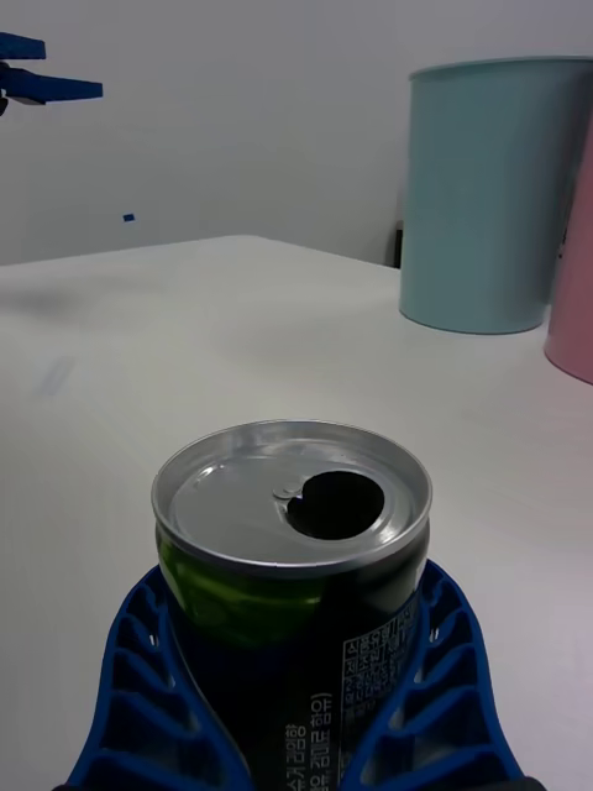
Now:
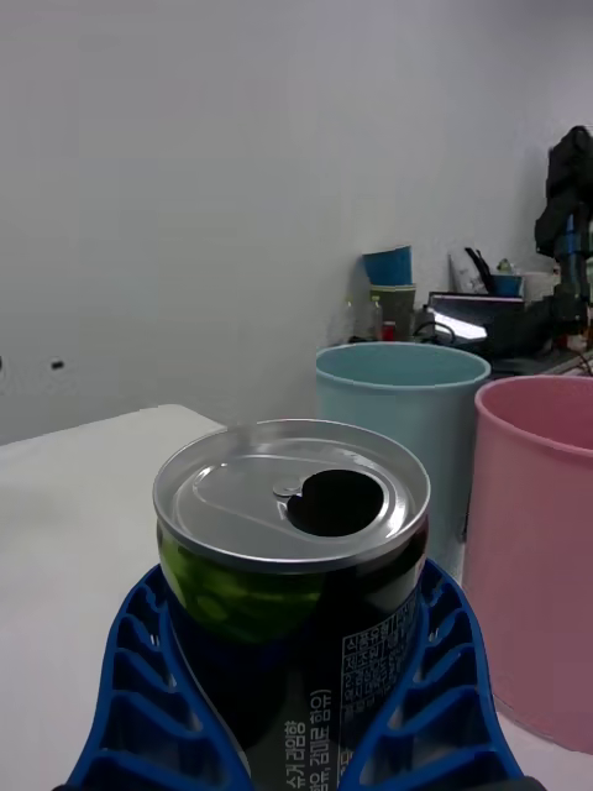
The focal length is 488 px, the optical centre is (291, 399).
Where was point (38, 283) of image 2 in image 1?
[109, 128]
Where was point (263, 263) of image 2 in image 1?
[331, 122]
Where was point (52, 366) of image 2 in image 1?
[123, 218]
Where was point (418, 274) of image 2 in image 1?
hidden
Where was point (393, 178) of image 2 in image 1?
[477, 28]
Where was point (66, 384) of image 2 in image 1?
[136, 238]
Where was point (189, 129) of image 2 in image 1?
out of view
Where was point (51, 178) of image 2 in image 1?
[117, 7]
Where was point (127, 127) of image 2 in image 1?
out of view
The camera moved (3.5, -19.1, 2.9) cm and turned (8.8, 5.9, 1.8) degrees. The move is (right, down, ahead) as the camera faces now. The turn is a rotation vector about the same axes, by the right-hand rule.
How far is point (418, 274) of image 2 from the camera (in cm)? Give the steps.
Match in image 1: hidden, so can't triangulate
Depth ~ 231.8 cm
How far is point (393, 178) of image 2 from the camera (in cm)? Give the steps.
Match in image 1: (477, 28)
Lens distortion: too large to triangulate
Depth ~ 205.2 cm
